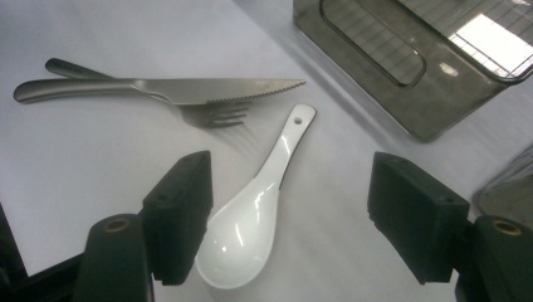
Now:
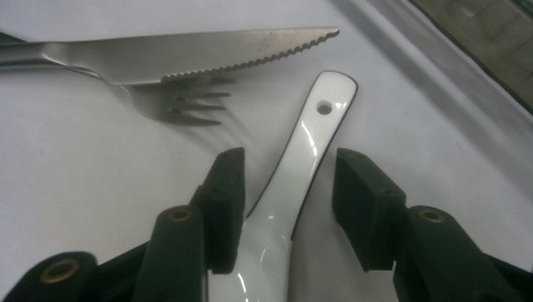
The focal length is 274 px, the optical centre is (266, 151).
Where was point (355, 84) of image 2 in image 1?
[315, 111]
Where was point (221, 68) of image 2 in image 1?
[241, 97]
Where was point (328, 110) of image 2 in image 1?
[300, 122]
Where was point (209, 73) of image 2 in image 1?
[234, 100]
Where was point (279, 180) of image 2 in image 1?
[272, 157]
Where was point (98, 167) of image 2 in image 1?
[157, 154]
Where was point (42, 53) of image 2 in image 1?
[131, 85]
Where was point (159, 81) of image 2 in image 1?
[204, 103]
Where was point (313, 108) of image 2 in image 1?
[292, 121]
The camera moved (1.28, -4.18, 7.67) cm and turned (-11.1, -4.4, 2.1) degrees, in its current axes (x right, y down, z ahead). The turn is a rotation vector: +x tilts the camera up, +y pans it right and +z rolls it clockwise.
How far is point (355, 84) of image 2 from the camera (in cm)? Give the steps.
Same point in image 1: (315, 111)
Lens distortion: small
With the camera's turn undone = (315, 111) rotated by (11.1, 4.4, -2.1) degrees = (338, 51)
Disparity in y = 51 − 84 = -33 px
Pixels from centre = 51 − 151 = -100 px
Depth = (focal length × move down − pixels from centre × move ahead) ÷ disparity = (274 × (-4.18) − (-100) × 7.67) ÷ (-33) = (-1145.32 − (-767)) ÷ (-33) = -378.32 ÷ (-33) = 11.5 cm
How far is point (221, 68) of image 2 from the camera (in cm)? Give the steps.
Same point in image 1: (241, 97)
Lens distortion: small
With the camera's turn undone = (241, 97) rotated by (11.1, 4.4, -2.1) degrees = (258, 40)
Disparity in x = 258 − 221 = 37 px
Pixels from centre = 258 − 266 = -8 px
Depth = (focal length × move right − pixels from centre × move ahead) ÷ disparity = (274 × 1.28 − (-8) × 7.67) ÷ 37 = (350.72 − (-61.36)) ÷ 37 = 412.08 ÷ 37 = 11.1 cm
